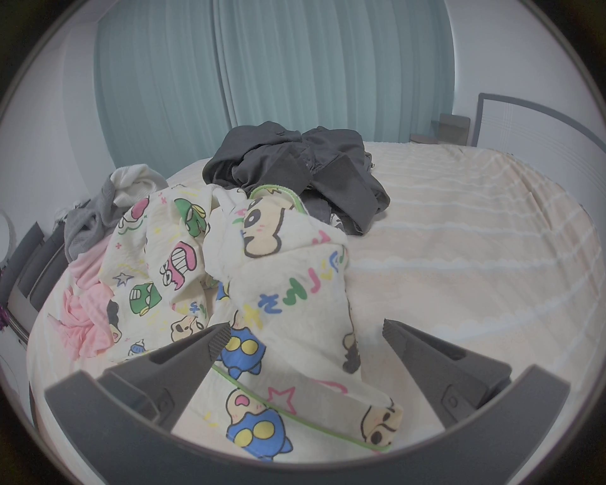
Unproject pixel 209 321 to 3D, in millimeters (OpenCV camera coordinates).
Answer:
(-84, 71, 126)

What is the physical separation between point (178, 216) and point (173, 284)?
6.5cm

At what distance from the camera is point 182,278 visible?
123 millimetres

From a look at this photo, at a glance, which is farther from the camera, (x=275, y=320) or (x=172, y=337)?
(x=172, y=337)

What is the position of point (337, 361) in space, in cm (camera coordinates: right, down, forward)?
(1.6, 5.4, 6.3)

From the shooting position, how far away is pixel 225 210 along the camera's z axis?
0.406ft

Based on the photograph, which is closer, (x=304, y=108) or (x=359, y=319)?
(x=359, y=319)

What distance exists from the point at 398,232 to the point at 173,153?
1743 millimetres

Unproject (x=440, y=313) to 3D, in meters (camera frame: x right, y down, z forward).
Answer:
(0.120, 0.061, 0.108)

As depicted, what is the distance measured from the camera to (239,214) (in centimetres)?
7.6

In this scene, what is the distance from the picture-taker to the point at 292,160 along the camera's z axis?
13.1 cm

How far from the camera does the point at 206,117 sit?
3.036 feet

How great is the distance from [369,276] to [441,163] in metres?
0.63

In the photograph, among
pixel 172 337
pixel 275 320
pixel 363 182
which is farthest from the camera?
pixel 363 182

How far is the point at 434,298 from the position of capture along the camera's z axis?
120 mm

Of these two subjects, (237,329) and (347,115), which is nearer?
(237,329)

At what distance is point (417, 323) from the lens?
0.351 feet

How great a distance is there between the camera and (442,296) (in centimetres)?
11.9

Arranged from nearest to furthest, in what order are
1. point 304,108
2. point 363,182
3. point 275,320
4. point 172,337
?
point 275,320 → point 172,337 → point 363,182 → point 304,108

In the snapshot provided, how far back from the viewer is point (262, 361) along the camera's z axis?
10.1 cm

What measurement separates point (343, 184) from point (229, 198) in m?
0.11

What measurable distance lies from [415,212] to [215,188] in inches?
10.98

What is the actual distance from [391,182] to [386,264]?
256 mm
